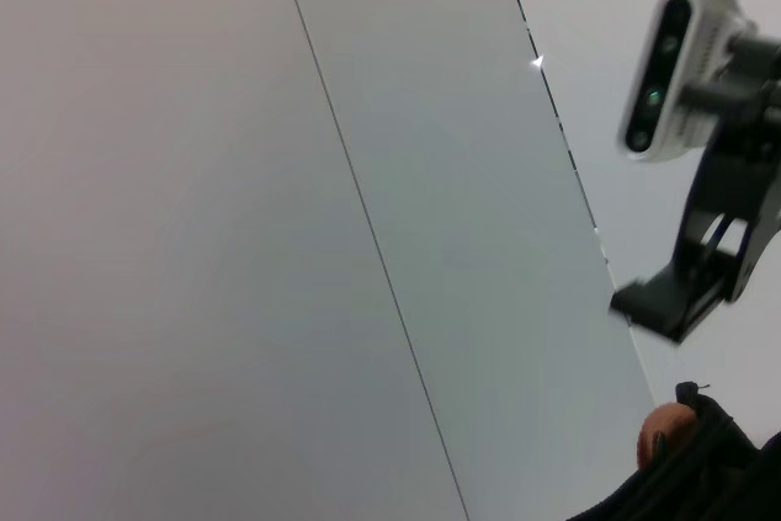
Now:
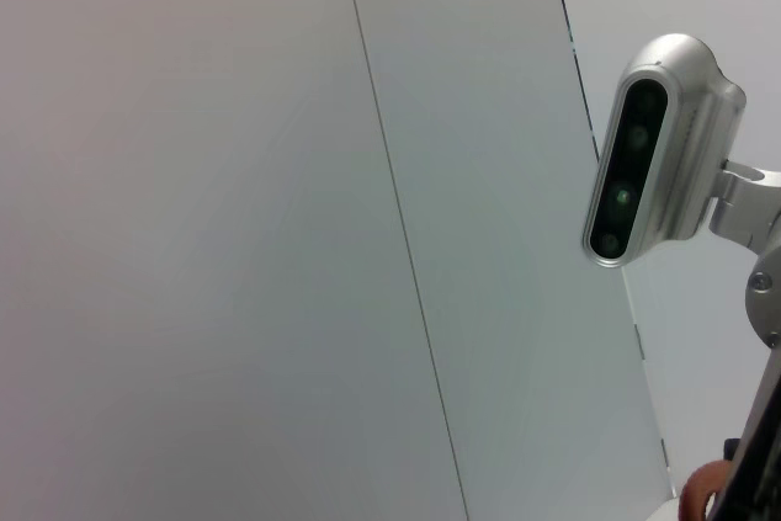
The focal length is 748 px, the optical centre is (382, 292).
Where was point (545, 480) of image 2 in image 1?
[543, 451]
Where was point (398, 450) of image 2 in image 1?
[389, 433]
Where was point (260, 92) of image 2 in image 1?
[212, 96]
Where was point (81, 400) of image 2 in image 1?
[62, 411]
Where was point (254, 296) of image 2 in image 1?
[226, 295]
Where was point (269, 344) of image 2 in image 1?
[246, 340]
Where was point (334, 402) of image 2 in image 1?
[319, 391]
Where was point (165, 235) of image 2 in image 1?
[130, 244]
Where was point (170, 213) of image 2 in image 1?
[133, 222]
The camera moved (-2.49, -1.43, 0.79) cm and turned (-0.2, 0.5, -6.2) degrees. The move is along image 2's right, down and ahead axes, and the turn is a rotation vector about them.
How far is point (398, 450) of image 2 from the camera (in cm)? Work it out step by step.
In image 1: (389, 433)
Lens distortion: small
With the camera's turn undone = (389, 433) rotated by (0.2, -0.5, 6.2) degrees = (367, 430)
Parallax in x = 367 - 398 = -31 px
Pixels from centre = 367 - 382 = -15 px
Depth = (focal length * move right - pixels from centre * move ahead) / parallax = (748 * (-2.49) - (-15) * 0.79) / (-31) = (-1862.52 - (-11.85)) / (-31) = -1850.67 / (-31) = 59.7 cm
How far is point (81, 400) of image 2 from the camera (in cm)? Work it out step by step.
In image 1: (62, 411)
Lens distortion: small
With the camera's turn undone = (62, 411) rotated by (0.2, -0.5, 6.2) degrees = (44, 373)
Parallax in x = 44 - 81 = -37 px
Pixels from centre = 44 - 382 = -338 px
Depth = (focal length * move right - pixels from centre * move ahead) / parallax = (748 * (-2.49) - (-338) * 0.79) / (-37) = (-1862.52 - (-267.02)) / (-37) = -1595.5 / (-37) = 43.1 cm
